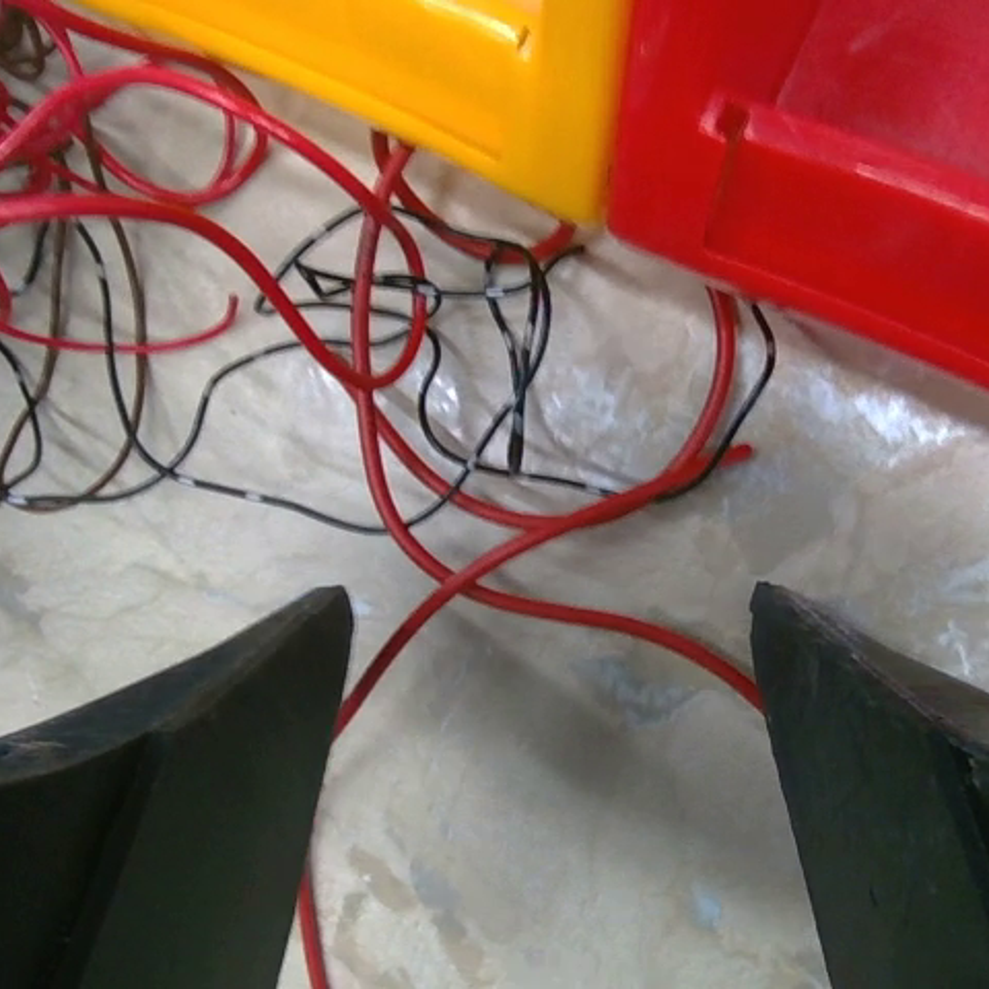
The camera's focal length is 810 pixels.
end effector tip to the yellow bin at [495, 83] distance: 8.6 cm
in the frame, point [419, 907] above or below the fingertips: below
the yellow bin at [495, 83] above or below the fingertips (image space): above
